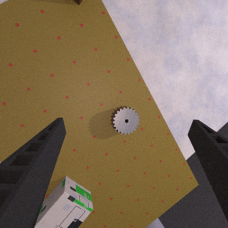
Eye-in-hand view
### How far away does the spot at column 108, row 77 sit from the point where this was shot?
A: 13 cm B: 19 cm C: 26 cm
C: 26 cm

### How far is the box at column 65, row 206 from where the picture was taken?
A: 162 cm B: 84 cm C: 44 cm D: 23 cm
D: 23 cm

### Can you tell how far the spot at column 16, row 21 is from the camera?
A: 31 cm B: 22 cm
B: 22 cm

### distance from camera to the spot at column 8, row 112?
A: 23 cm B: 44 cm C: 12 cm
A: 23 cm

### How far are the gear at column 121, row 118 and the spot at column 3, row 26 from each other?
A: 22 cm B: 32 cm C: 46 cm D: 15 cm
A: 22 cm

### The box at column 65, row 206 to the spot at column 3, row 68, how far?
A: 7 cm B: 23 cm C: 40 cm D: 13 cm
B: 23 cm

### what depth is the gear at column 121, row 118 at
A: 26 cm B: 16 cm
A: 26 cm

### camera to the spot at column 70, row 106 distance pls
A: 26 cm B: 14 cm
A: 26 cm

